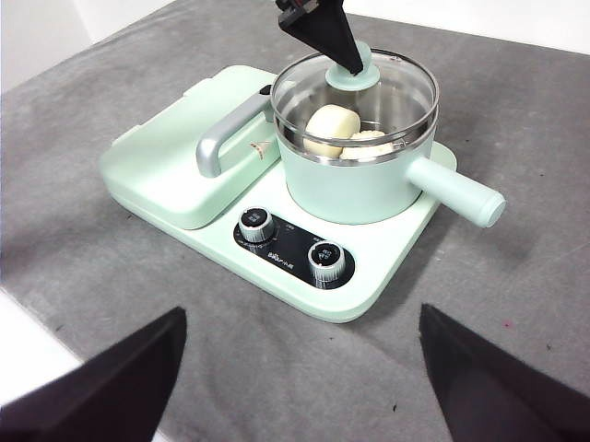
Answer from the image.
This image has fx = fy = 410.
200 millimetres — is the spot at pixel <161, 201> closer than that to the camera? No
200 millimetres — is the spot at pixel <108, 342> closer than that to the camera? No
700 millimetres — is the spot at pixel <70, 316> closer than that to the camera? Yes
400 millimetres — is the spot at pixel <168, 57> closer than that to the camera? No
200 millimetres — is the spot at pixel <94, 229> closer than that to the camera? No
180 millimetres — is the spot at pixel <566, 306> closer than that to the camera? No
